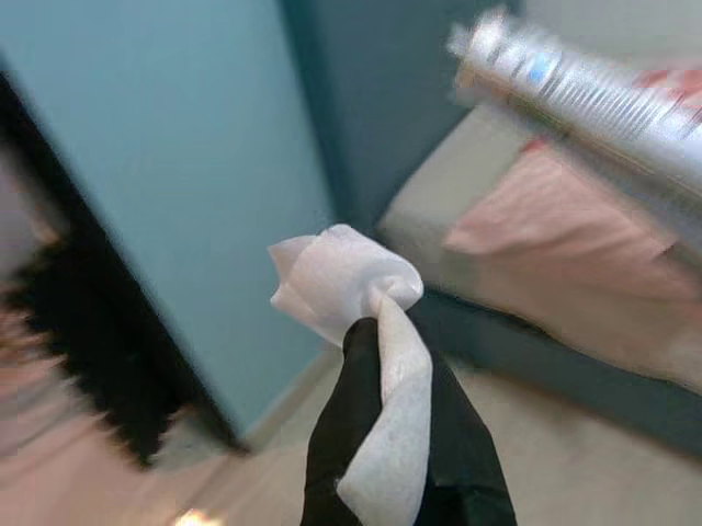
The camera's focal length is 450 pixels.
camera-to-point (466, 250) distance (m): 0.685
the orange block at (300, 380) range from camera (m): Can't see any orange block
